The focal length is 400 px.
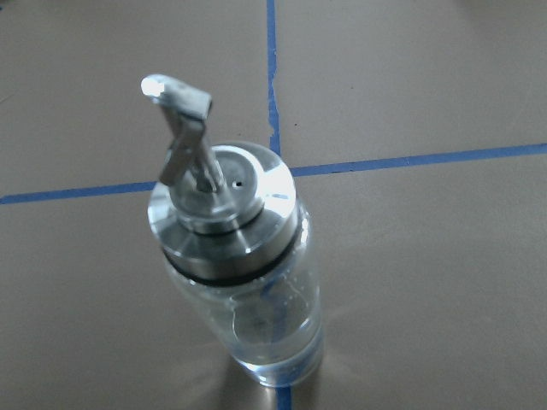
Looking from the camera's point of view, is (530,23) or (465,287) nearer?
(465,287)

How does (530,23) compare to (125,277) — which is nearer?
(125,277)

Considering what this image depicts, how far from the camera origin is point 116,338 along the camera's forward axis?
282mm

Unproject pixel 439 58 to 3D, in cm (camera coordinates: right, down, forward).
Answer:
(17.2, -15.2, 41.2)

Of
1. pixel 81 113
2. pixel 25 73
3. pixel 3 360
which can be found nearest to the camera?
pixel 3 360

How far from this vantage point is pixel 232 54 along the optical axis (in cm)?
45.3

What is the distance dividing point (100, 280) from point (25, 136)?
0.682 feet

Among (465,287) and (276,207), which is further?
(465,287)

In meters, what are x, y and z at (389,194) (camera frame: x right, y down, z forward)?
(0.094, -0.008, 0.325)

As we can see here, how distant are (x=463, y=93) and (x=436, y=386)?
0.890 feet

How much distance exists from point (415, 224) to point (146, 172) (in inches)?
9.48

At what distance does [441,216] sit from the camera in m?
0.309

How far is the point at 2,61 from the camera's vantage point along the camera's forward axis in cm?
49.6

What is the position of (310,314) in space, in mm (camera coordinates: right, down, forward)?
(18, 54, 193)

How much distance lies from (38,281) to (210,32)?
13.30 inches

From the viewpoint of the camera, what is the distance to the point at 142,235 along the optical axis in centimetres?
32.8

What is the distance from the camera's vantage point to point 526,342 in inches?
9.92

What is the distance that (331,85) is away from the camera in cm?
40.6

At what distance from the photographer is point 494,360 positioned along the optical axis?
248mm

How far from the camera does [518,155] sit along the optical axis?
33.3 cm

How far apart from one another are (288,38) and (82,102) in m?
0.242

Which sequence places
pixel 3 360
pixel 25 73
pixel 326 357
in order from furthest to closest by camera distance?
pixel 25 73 > pixel 3 360 > pixel 326 357

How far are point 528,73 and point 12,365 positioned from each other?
20.09 inches
